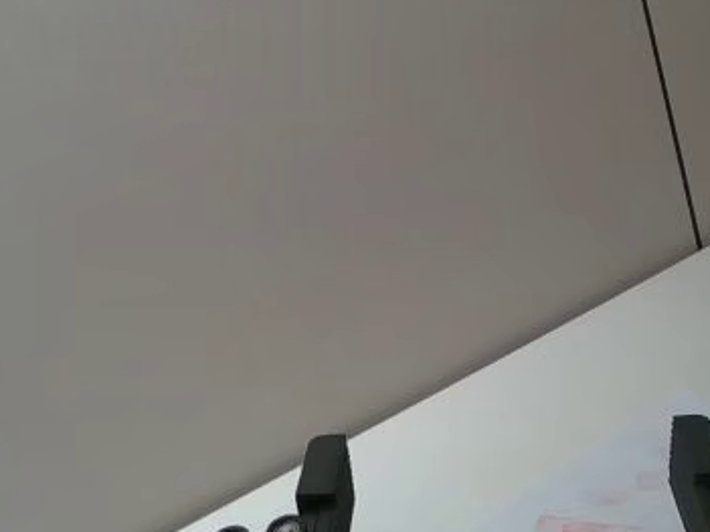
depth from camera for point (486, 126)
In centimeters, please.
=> It's 51.6 centimeters away.
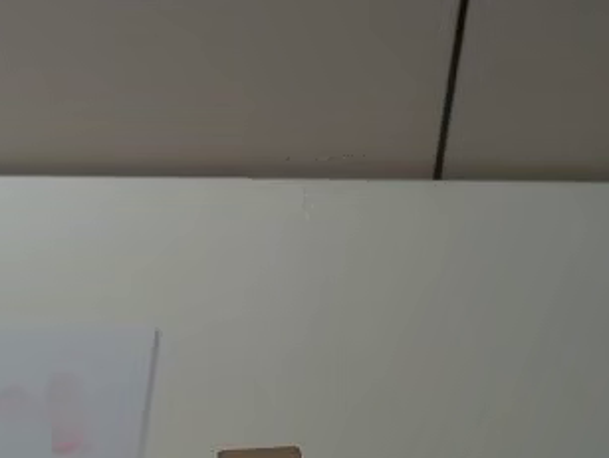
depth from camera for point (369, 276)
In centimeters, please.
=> It's 38.9 centimeters away.
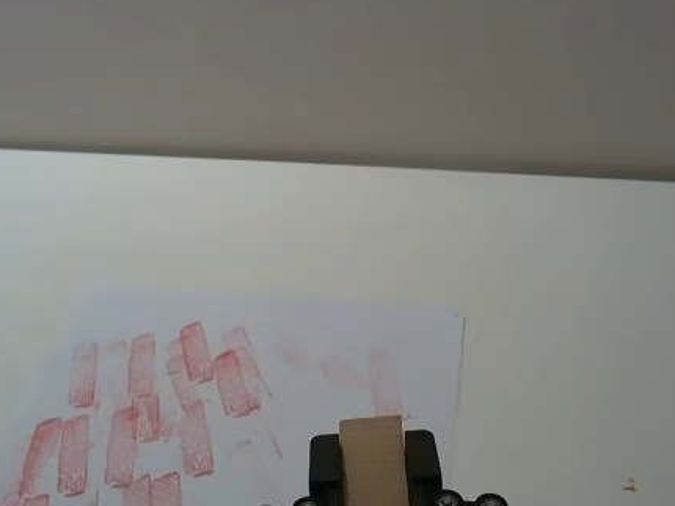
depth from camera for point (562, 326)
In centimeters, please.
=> It's 30.5 centimeters away.
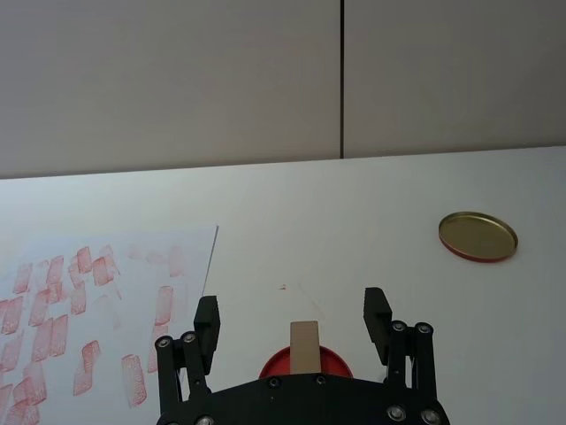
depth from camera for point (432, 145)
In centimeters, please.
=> It's 45.4 centimeters away.
